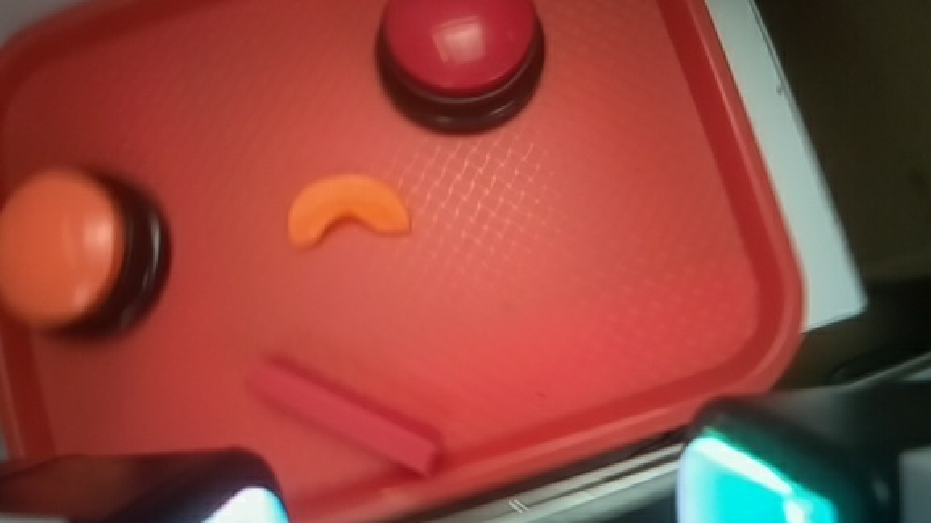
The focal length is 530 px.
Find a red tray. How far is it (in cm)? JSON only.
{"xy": [591, 279], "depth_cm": 27.6}
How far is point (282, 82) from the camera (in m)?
0.284
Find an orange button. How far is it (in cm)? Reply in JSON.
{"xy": [62, 222], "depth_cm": 24.7}
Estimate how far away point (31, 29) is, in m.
0.272
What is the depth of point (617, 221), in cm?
27.9
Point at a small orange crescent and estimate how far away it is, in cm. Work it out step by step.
Pixel: (331, 201)
Endpoints: (289, 217), (401, 200)
Apparent size = √((401 − 289)² + (217 − 200)²) = 113 px
Physical size ≈ 5.8 cm
Distance from the camera = focal length × physical size / apparent size = 530 × 5.8 / 113 = 27.2 cm
